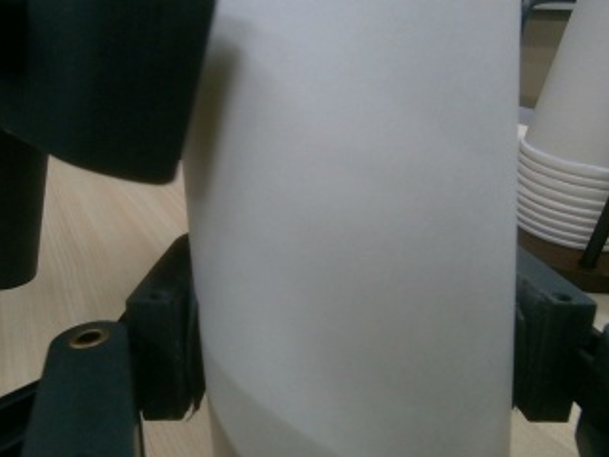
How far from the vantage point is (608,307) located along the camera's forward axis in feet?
0.641

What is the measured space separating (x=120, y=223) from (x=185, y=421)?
0.163 metres

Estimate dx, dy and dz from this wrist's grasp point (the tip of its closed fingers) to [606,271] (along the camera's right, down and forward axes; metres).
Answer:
(0.139, 0.014, 0.088)

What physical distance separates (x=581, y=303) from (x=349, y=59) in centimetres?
5.5

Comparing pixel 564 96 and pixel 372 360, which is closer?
pixel 372 360

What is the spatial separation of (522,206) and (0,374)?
0.862ft

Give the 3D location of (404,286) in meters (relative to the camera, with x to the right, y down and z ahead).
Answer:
(0.012, 0.007, 0.052)

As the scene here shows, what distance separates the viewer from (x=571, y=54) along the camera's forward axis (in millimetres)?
197

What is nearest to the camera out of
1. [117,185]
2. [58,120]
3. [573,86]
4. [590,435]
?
[58,120]

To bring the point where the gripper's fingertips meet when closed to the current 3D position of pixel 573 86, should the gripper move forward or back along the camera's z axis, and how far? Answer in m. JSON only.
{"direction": "forward", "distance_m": 0.085}

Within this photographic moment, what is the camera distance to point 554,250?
0.708ft

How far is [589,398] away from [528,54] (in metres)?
1.857

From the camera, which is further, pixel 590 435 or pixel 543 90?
pixel 543 90

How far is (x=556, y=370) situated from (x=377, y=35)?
0.203 feet

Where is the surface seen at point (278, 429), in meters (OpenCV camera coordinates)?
(-0.004, 0.030, 0.061)

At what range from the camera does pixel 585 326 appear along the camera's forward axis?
6.7 centimetres

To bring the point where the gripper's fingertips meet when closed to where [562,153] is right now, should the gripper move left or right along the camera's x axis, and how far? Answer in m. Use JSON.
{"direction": "right", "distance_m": 0.120}

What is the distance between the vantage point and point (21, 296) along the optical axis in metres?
0.205

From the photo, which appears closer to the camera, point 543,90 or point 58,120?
point 58,120

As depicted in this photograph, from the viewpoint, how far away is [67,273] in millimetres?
221

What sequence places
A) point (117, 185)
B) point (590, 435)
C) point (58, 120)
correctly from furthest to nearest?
1. point (117, 185)
2. point (590, 435)
3. point (58, 120)

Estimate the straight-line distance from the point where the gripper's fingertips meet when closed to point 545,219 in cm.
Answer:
16.1

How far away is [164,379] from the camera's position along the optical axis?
0.065 metres

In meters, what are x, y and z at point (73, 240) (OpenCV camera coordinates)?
(-0.141, 0.008, 0.250)

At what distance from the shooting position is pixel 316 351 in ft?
0.181

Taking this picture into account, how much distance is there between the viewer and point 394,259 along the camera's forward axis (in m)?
0.050

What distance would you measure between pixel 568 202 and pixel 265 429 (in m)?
0.207
